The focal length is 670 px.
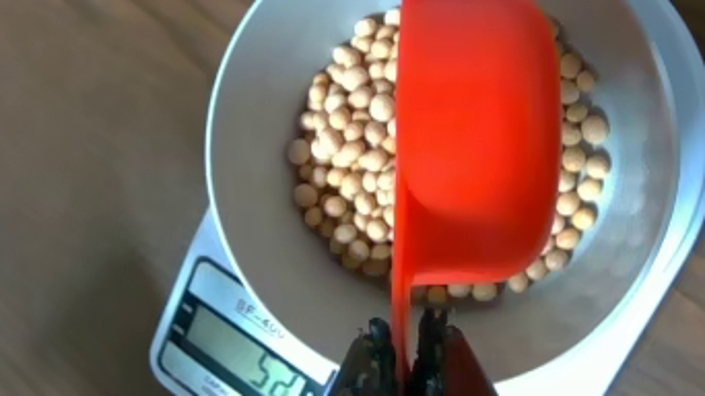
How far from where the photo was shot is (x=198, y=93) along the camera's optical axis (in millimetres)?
284

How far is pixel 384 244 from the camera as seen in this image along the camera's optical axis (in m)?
0.204

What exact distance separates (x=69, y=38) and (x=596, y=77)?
23.7 cm

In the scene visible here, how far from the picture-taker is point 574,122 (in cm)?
18.5

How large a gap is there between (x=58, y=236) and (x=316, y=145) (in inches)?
6.64

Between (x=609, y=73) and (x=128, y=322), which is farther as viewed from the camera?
(x=128, y=322)

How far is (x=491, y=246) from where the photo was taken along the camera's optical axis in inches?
3.94

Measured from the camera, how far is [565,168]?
0.615 feet

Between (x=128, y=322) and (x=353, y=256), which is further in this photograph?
(x=128, y=322)

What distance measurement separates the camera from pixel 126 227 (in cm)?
30.1

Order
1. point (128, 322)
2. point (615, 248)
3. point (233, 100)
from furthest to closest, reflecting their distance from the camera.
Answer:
point (128, 322) > point (233, 100) > point (615, 248)

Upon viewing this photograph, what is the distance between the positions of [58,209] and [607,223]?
0.800 ft

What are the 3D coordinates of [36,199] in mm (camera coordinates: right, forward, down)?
(-146, 319, 0)

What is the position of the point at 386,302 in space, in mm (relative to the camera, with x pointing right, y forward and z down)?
(11, 202, 31)

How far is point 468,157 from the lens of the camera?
98 millimetres

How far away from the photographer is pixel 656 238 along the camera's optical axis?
0.477 feet

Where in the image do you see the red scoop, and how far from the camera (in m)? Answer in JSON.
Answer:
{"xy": [477, 130], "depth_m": 0.098}

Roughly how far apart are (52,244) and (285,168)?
0.163 meters
